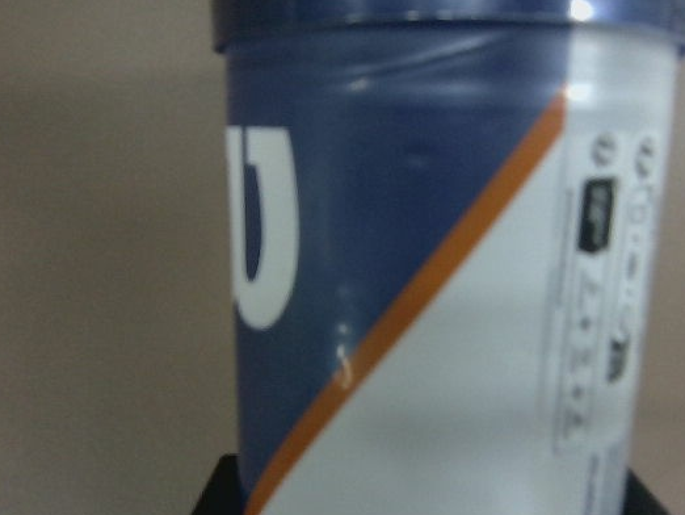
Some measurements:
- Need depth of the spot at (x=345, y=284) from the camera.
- I'd estimate 85 mm.
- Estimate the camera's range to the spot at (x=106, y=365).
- 165 mm.
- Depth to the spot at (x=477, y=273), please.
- Depth: 82 mm.
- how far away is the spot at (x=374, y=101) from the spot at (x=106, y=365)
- Roughly 120 mm in a straight line.
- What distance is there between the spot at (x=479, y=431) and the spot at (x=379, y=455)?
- It comes to 15 mm.
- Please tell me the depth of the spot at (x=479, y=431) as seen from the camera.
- About 87 mm from the camera.
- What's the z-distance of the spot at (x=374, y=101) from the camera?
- The camera is 78 mm from the spot at (x=374, y=101).
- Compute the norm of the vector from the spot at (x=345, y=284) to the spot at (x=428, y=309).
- Somewhere around 12 mm.
